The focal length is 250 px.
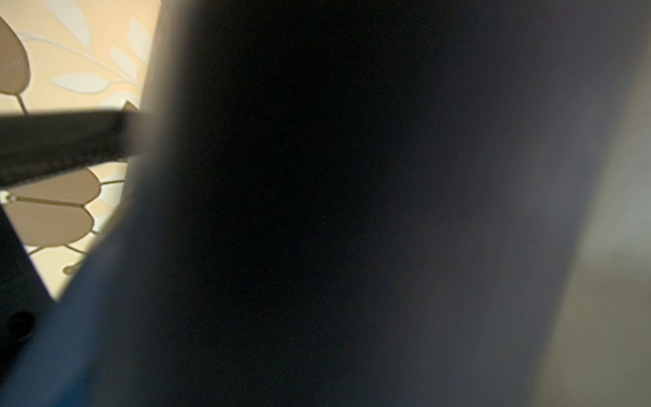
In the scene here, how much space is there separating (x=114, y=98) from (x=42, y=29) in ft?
0.408

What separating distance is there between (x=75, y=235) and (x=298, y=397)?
65.4cm

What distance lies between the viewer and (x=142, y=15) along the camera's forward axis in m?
0.513

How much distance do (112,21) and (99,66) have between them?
0.281 ft

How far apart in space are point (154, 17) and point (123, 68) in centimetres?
12.0

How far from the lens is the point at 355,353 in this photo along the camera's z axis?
0.065m

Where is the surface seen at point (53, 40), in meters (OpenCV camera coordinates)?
(-0.478, -0.267, 0.451)

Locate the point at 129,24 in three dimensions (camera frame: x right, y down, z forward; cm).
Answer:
(-39.0, -33.3, 50.4)

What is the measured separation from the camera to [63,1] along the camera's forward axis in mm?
451

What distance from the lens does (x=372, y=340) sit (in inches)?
2.46

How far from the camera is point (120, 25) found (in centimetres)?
49.7

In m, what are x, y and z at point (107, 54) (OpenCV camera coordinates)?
(-0.422, -0.270, 0.493)

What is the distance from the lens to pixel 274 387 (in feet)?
0.215

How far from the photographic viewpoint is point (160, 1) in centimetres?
52.5

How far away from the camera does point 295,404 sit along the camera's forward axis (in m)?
0.070

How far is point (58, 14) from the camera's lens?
450 millimetres
